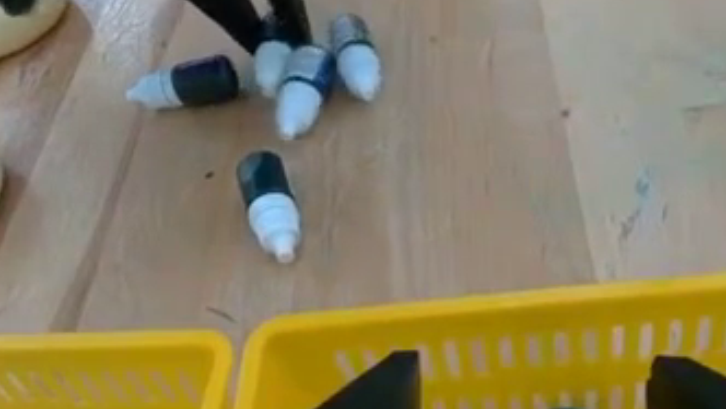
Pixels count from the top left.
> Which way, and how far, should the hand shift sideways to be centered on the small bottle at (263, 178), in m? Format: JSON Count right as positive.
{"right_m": -0.085}
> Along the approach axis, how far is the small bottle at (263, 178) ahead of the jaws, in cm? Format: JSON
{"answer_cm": 16.2}
